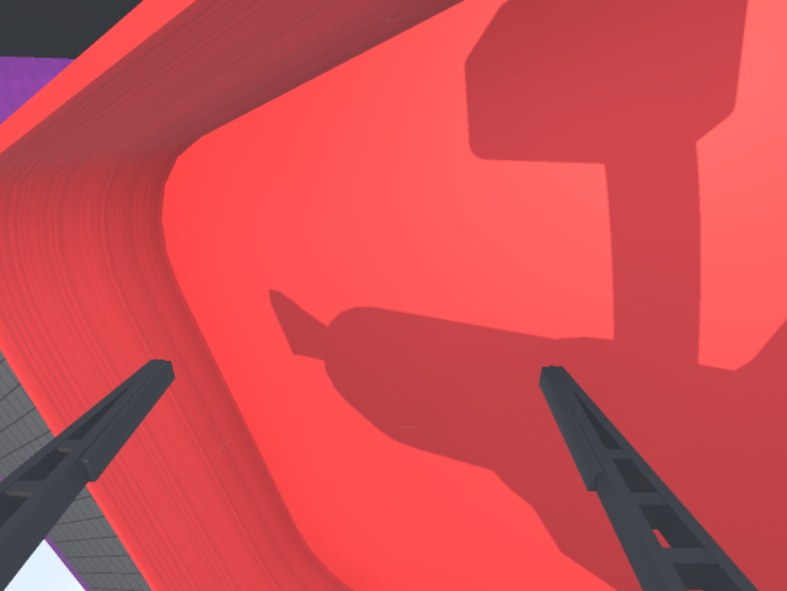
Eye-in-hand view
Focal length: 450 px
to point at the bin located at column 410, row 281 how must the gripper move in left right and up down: Go 0.5 inches to the right and 0.4 inches up.
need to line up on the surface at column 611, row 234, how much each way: Move 2.4 inches to the right and 1.2 inches up.
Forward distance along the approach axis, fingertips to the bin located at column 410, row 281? Roughly 1.3 inches.
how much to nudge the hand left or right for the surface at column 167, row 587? Around 2.9 inches to the left.
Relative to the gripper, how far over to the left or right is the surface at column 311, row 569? Something like 1.3 inches to the left.
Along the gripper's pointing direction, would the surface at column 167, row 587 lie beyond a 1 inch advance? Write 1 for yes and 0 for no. 0
